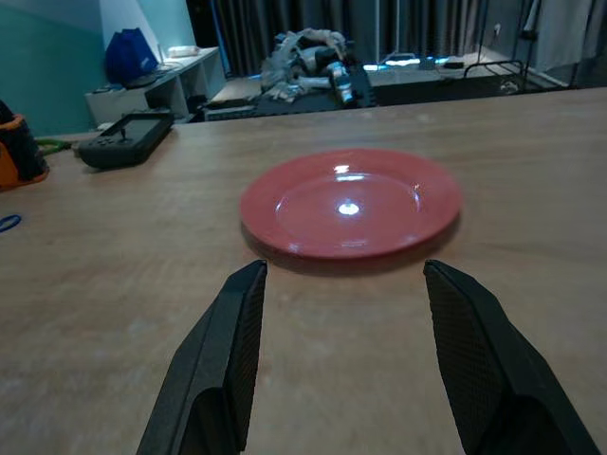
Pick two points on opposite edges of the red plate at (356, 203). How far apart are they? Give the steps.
True span ≈ 20.5 cm
Endpoints: (241, 213), (460, 194)
Span in the image = sqrt((460 - 241)^2 + (213 - 194)^2) = 220 px
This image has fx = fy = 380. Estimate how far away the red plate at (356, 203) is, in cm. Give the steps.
Depth = focal length * true span / span in the image = 380 * 20.5 / 220 = 35.4 cm
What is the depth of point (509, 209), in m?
0.339
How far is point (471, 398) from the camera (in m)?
0.078
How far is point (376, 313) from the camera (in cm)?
24.5
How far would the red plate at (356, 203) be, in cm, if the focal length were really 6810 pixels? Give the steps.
Depth = focal length * true span / span in the image = 6810 * 20.5 / 220 = 634.6 cm
